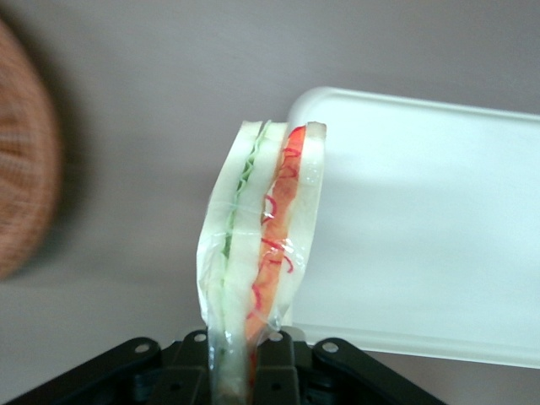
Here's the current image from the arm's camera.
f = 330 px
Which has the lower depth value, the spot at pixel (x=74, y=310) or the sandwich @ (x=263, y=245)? The sandwich @ (x=263, y=245)
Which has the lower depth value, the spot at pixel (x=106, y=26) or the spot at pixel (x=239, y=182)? The spot at pixel (x=239, y=182)
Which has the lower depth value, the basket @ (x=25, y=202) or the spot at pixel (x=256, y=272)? The spot at pixel (x=256, y=272)
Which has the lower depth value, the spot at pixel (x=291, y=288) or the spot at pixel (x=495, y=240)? The spot at pixel (x=291, y=288)
